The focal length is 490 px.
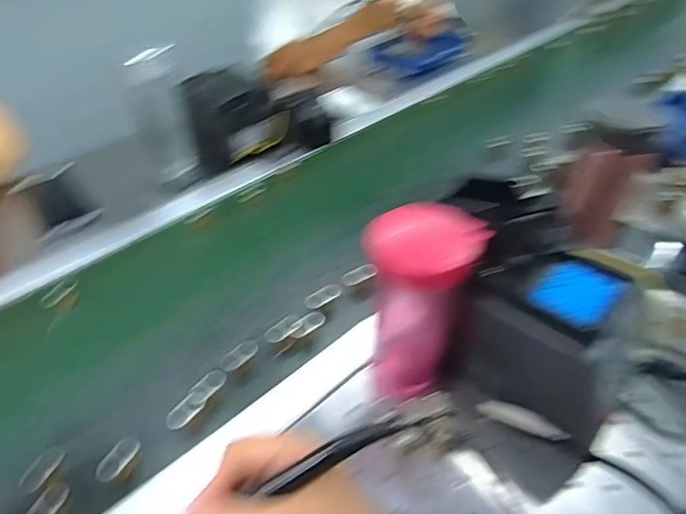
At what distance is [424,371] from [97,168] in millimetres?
567

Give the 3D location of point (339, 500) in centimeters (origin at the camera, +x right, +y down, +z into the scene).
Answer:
(-0.4, 13.4, 27.6)

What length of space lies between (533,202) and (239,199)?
400 mm

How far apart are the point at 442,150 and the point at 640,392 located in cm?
46.2

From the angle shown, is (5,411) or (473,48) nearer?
(5,411)

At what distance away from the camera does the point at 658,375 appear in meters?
0.468

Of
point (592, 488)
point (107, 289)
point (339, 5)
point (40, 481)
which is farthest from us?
point (339, 5)

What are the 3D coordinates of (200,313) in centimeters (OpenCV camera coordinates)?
(-16.3, 6.2, 54.2)

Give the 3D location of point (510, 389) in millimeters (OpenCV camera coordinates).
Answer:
(139, 111, 437)

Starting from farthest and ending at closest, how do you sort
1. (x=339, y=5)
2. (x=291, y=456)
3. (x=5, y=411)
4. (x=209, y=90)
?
(x=339, y=5), (x=209, y=90), (x=5, y=411), (x=291, y=456)

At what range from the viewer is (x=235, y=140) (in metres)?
0.730

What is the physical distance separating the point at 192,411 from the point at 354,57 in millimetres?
1000

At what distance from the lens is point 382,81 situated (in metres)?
1.095

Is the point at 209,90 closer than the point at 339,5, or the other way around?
the point at 209,90

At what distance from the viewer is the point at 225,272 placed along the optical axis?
587mm

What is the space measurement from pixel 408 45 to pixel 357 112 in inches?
15.09

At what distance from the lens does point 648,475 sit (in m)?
0.405

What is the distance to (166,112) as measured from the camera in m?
0.639

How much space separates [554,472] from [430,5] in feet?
3.303

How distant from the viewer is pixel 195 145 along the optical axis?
2.250 feet

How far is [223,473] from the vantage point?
283 mm

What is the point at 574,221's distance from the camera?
1.789 ft

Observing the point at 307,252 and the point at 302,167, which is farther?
the point at 302,167
